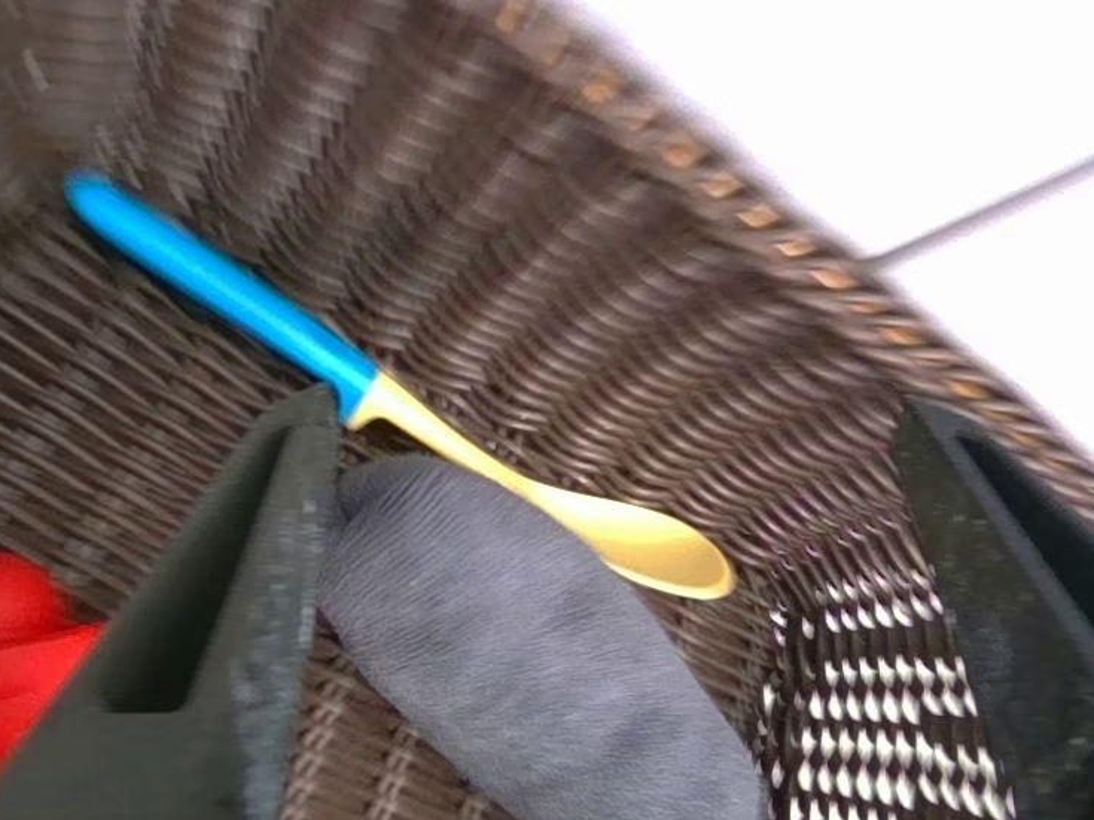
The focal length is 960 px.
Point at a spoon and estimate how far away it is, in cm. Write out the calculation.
Position in the image: (649, 546)
Endpoints: (77, 213), (719, 596)
Span in pixels = sqrt((719 - 77)**2 + (596 - 213)**2) = 748 px
Physical span ~ 19.9 cm
Depth = focal length * physical span / span in pixels = 960 * 19.9 / 748 = 25.5 cm
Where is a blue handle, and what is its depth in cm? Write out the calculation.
Position in the image: (113, 212)
Endpoints: (72, 174), (363, 395)
Span in pixels = sqrt((363 - 72)**2 + (395 - 174)**2) = 365 px
Physical span ~ 8.4 cm
Depth = focal length * physical span / span in pixels = 960 * 8.4 / 365 = 22.1 cm
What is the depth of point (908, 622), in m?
0.260
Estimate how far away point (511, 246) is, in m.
0.213
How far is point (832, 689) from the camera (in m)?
0.270
